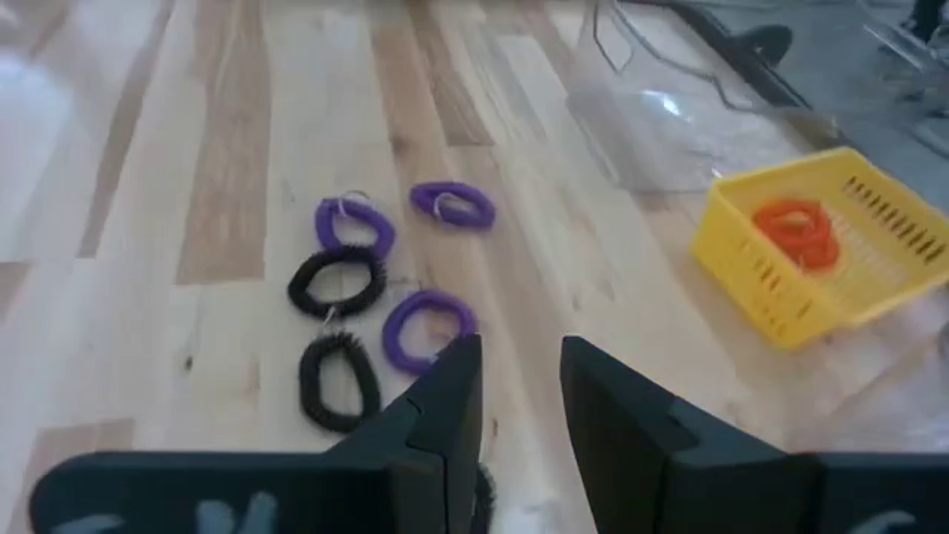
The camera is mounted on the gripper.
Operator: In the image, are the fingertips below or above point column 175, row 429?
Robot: above
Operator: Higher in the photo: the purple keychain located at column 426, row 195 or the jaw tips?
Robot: the purple keychain located at column 426, row 195
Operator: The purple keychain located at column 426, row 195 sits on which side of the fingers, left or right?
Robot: left
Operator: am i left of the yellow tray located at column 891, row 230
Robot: yes
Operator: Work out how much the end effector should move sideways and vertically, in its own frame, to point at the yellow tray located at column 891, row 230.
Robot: right 0.285 m; down 0.037 m
